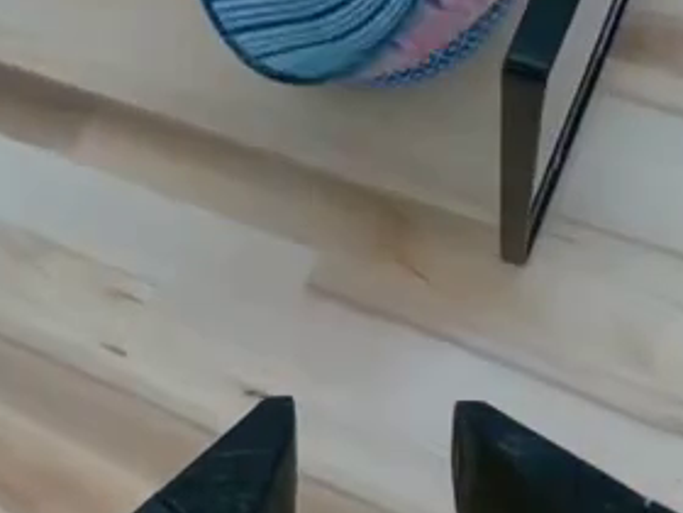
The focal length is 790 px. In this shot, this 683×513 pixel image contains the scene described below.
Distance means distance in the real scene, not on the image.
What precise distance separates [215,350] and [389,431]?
0.300 feet

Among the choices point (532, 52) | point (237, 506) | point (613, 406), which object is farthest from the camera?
point (613, 406)

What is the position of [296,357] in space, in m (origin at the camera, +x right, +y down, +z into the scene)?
(-0.021, 0.048, 0.368)

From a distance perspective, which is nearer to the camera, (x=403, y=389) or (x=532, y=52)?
(x=532, y=52)

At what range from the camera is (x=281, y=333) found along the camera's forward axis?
37.2 cm

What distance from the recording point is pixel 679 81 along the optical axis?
365mm

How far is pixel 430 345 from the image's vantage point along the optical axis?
0.357 meters

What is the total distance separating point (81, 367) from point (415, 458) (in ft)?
0.563

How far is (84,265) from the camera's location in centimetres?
40.3

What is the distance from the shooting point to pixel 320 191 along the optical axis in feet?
1.273

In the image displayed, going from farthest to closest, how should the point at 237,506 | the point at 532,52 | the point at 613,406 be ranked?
the point at 613,406
the point at 532,52
the point at 237,506

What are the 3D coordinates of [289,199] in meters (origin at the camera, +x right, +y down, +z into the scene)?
(-0.026, -0.028, 0.390)

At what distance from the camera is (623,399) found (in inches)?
13.14

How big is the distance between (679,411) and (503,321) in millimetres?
79

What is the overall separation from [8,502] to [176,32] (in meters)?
0.243

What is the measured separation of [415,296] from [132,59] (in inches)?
6.92

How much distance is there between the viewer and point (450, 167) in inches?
12.97

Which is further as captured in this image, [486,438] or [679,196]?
[679,196]

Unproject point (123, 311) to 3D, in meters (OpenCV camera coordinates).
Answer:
(-0.110, 0.028, 0.392)

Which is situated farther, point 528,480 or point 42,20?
point 42,20

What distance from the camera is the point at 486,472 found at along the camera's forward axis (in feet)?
0.286

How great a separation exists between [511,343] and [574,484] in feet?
0.911

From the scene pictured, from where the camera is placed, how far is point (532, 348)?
34.7 cm
